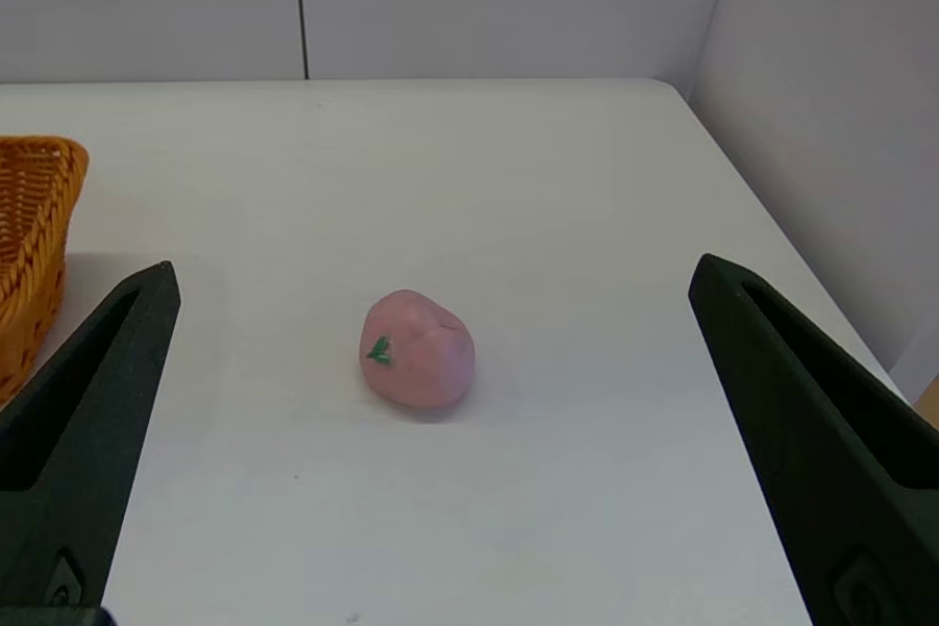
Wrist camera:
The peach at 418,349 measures 2 in across.
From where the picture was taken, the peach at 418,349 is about 12 in away.
